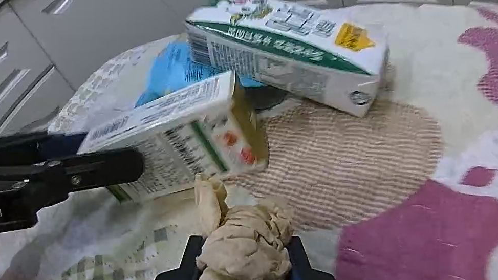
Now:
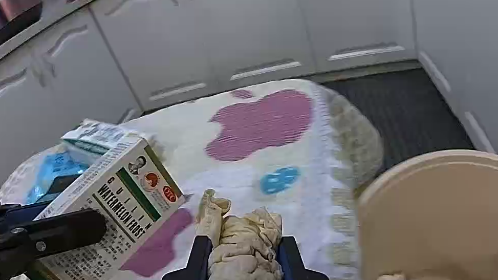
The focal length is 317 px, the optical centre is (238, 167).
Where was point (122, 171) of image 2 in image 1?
moved
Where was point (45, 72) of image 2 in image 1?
out of view
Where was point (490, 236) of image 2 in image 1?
out of view
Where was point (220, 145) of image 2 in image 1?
out of view
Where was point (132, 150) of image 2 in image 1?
moved
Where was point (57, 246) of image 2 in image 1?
moved
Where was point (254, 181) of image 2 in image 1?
out of view
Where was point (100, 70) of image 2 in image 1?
out of view
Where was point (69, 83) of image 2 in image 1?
out of view
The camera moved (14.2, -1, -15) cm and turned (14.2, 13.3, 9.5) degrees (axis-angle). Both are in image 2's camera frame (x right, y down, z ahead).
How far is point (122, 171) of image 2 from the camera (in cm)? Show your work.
Match in image 1: it moved, so can't triangulate
Estimated depth ≈ 16.7 cm
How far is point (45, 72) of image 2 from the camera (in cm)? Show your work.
Match in image 1: out of view, so can't triangulate
Estimated depth ≈ 100.2 cm
